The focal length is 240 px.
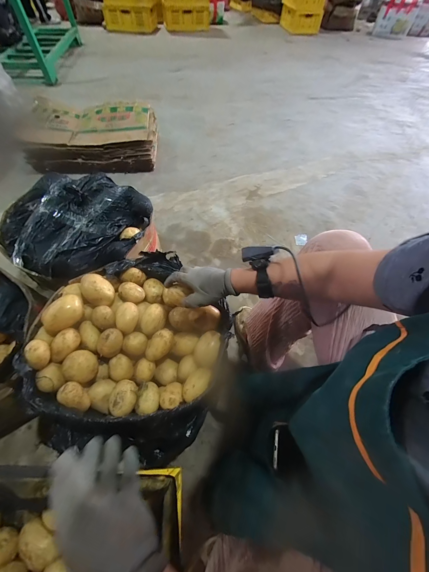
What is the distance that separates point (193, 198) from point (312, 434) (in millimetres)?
1233

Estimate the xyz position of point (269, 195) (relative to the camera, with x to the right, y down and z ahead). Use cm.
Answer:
(31.8, -52.4, 136.3)

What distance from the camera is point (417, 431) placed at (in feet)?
0.622

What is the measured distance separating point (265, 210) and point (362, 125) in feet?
4.858

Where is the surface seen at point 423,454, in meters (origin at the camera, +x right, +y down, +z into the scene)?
(0.160, 0.129, 0.180)

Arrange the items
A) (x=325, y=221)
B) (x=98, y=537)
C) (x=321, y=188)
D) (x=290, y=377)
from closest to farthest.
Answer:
1. (x=98, y=537)
2. (x=290, y=377)
3. (x=325, y=221)
4. (x=321, y=188)

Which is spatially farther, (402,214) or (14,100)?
(14,100)

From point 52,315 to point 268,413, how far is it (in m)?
0.634

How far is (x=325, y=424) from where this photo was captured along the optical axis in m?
0.302

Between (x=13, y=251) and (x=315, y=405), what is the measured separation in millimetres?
876

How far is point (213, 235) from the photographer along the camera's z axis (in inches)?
45.08

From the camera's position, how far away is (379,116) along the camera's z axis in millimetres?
2073

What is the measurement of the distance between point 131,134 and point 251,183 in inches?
29.75

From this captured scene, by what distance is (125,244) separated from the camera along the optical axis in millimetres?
712

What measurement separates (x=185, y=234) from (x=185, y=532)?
105.3 centimetres

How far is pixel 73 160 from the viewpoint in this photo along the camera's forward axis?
135.9 cm

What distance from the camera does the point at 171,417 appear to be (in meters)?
0.488

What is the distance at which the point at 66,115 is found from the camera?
4.766 feet

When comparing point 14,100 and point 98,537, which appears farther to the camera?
point 14,100

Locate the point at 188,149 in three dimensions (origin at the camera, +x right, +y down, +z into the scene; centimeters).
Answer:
(-17.6, -92.9, 160.0)

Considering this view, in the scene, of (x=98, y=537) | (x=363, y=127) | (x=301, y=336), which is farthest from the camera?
(x=363, y=127)

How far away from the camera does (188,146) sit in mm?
1617
